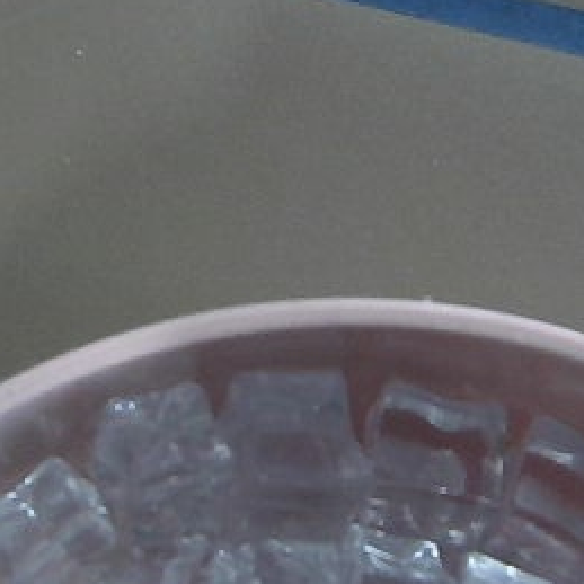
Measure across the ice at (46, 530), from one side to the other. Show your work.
Real span: about 1.8 cm
Edges: (13, 488), (73, 565)
Span in pixels = sqrt((73 - 13)^2 + (565 - 488)^2) = 98 px
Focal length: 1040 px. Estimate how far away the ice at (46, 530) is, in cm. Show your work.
Distance = focal length * real span / span in pixels = 1040 * 1.8 / 98 = 19.1 cm
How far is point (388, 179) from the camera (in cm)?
23.5
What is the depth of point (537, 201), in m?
0.234
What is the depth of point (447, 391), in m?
0.176
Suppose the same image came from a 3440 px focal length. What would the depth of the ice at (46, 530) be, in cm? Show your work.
Distance = focal length * real span / span in pixels = 3440 * 1.8 / 98 = 63.2 cm
